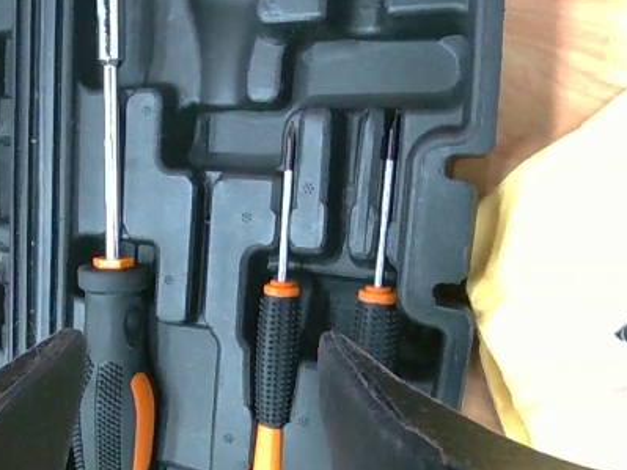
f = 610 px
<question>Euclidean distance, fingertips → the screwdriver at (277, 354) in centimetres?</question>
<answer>4.6</answer>
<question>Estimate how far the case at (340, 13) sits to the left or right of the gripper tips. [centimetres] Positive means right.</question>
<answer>+4.0</answer>
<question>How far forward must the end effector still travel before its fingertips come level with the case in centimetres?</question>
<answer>9.0</answer>
